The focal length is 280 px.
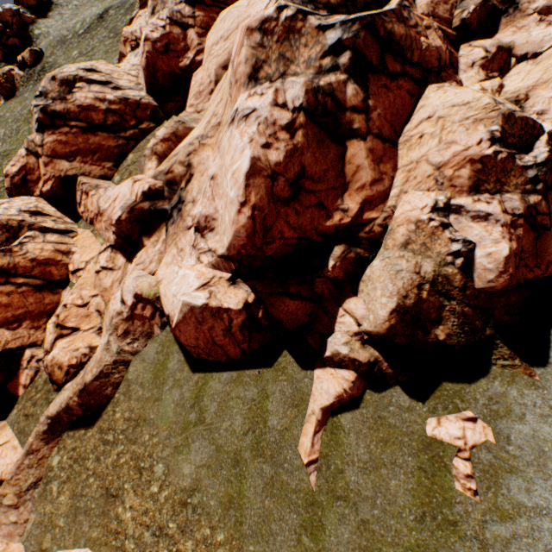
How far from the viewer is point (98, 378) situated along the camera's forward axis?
15.0m

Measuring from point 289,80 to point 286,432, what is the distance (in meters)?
13.6

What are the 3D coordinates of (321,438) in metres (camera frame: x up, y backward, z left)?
(-5.76, -9.77, -1.60)

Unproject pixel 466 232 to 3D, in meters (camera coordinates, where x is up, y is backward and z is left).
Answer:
(1.35, -8.57, -5.91)

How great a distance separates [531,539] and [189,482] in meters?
11.1

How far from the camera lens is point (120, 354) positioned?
15.5 m

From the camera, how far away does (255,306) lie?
11617 mm

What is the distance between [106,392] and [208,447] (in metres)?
7.29

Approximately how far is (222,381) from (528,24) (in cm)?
2037

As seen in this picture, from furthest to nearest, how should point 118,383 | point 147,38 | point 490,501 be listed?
point 147,38, point 118,383, point 490,501

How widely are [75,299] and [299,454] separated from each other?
689 inches

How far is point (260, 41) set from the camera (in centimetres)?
1171

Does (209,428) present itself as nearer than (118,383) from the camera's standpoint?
Yes

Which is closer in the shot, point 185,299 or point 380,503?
point 380,503

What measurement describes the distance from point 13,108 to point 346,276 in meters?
71.7

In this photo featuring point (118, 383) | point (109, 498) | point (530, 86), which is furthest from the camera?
point (118, 383)

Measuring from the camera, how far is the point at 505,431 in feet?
26.2

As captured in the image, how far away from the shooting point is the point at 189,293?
40.3 ft

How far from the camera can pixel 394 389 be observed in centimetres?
942

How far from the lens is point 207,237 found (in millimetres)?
14305

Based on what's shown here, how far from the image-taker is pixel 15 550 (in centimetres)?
1370

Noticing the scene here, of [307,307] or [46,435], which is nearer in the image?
[307,307]

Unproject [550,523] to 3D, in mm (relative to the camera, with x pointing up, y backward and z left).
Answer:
(-6323, -7062, -7029)
